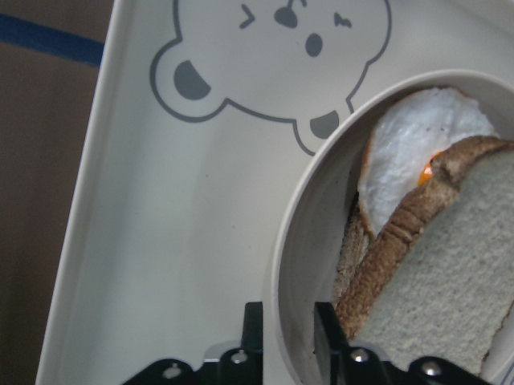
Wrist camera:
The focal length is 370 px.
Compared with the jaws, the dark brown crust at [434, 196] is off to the right.
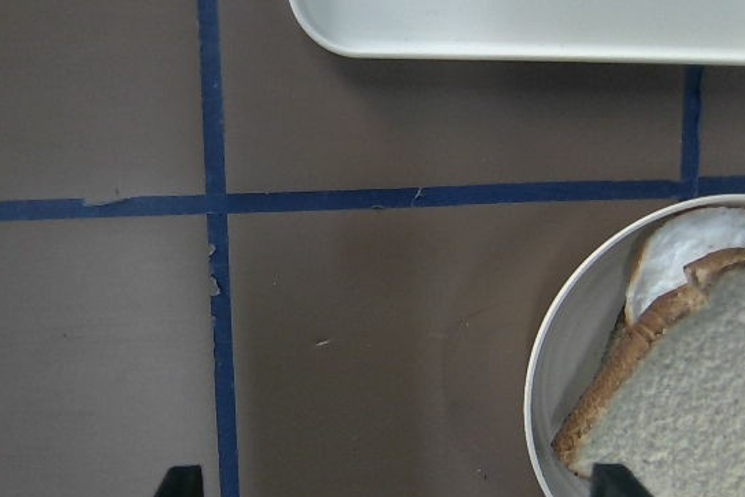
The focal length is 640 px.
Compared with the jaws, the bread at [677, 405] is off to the right.
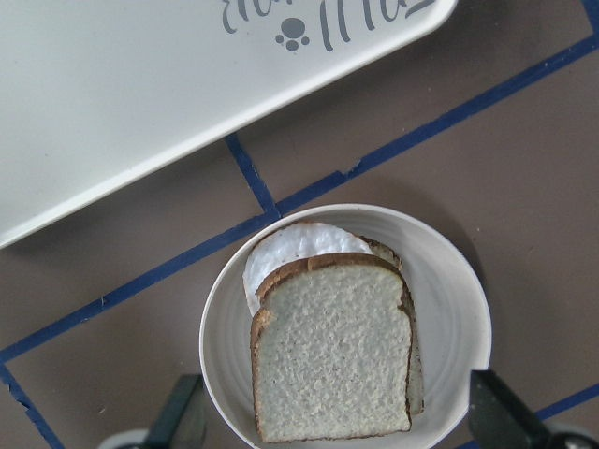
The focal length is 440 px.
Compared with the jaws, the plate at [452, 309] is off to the right.
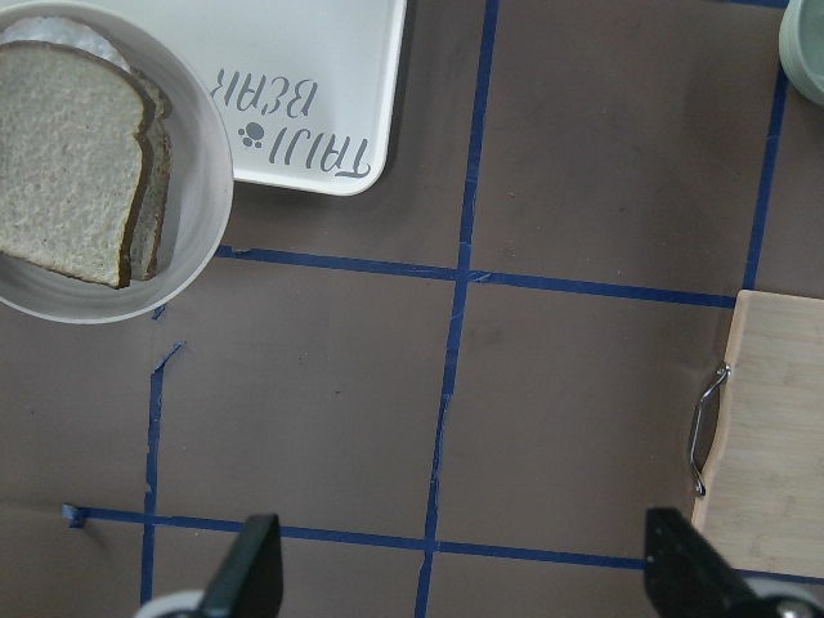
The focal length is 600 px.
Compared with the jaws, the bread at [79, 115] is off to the left.
